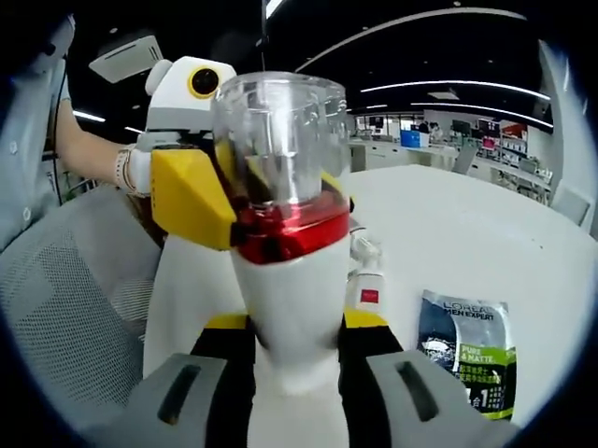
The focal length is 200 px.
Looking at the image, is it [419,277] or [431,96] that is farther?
[431,96]

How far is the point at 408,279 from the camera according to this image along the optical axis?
188 millimetres

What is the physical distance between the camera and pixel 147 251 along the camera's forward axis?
27.0 centimetres

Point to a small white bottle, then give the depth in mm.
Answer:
(364, 285), 157 mm

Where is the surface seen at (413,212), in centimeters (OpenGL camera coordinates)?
(23.4, 2.3, -34.8)

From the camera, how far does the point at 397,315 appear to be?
149 millimetres

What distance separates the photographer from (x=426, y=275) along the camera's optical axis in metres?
0.186

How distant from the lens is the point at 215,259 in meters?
0.269

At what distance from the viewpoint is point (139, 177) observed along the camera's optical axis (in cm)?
7.4

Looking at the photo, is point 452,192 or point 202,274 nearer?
point 202,274

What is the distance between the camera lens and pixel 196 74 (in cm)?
9.8

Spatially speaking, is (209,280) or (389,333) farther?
(209,280)

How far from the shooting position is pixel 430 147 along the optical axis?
7.999 feet

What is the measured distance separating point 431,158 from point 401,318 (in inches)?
118.99

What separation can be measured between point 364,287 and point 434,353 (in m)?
0.087

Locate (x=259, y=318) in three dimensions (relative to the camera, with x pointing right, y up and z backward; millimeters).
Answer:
(-15, -36, -68)

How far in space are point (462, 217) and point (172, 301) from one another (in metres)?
0.512

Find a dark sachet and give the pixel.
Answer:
(467, 351)

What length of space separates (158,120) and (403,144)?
9.341 ft
